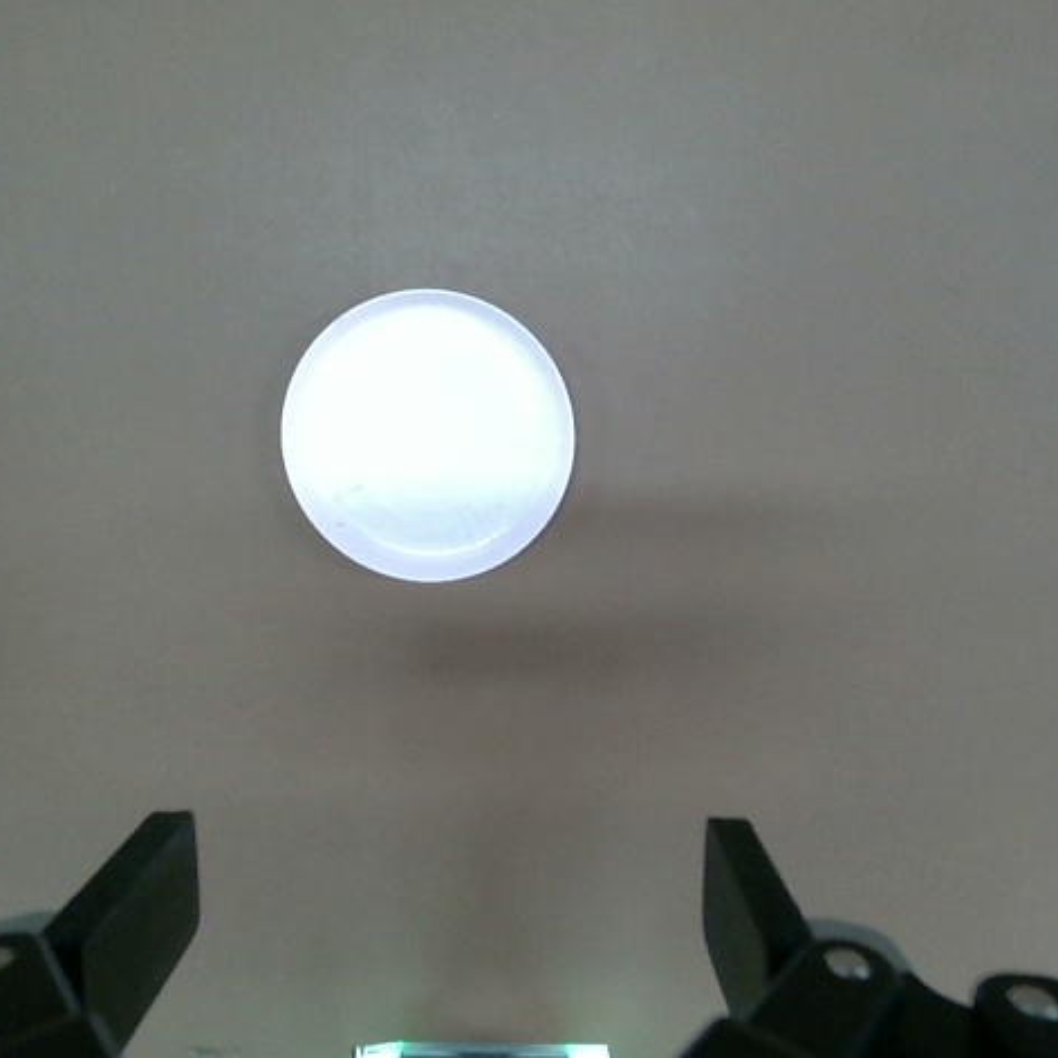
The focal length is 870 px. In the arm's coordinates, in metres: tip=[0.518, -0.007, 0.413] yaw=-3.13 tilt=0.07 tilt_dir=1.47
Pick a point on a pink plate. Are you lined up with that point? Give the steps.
Pink plate: at (429, 433)
Going straight down, the gripper lands at: (498, 500)
Gap right in the image ≈ -0.043 m
Gap up in the image ≈ 0.045 m
Image right, in the arm's axes = (cos(yaw), sin(yaw)) = (cos(-3.13), sin(-3.13)) = (-1.000, -0.012)
Image up, in the arm's axes = (-sin(yaw), cos(yaw)) = (0.012, -1.000)
Move = gap right · image right + gap up · image up = -0.043 · (-1.000, -0.012) + 0.045 · (0.012, -1.000) = (0.044, -0.044) m
New position = tip + move = (0.518, -0.007) + (0.044, -0.044) = (0.562, -0.051) m
Distance to move = √(0.044² + (-0.044)²) = 0.062 m
Lined up (within 0.02 m)? 0.062 ≥ 0.02, so no
